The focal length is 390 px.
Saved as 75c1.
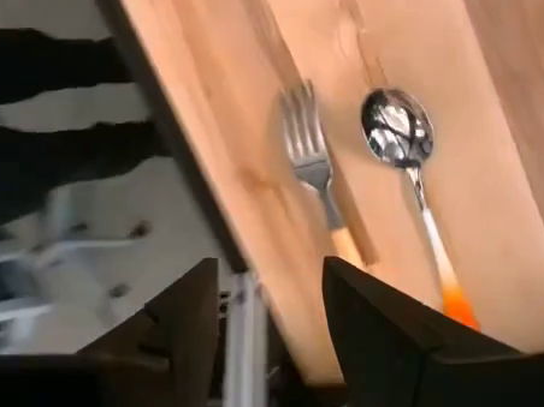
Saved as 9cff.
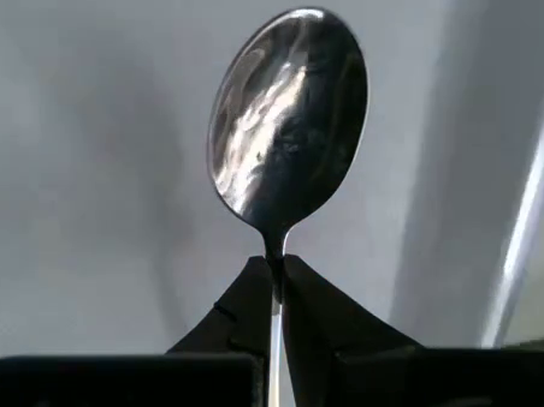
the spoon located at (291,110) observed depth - 10 centimetres
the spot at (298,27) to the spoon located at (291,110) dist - 2 centimetres
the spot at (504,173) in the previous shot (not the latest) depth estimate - 20 centimetres
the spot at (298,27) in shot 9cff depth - 9 centimetres
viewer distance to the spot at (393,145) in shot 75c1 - 20 centimetres
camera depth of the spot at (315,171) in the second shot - 10 centimetres
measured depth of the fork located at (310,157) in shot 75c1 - 23 centimetres
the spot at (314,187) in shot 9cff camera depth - 11 centimetres
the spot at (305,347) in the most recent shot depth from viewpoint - 7 centimetres
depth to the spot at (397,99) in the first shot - 20 centimetres
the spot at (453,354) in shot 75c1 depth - 6 centimetres
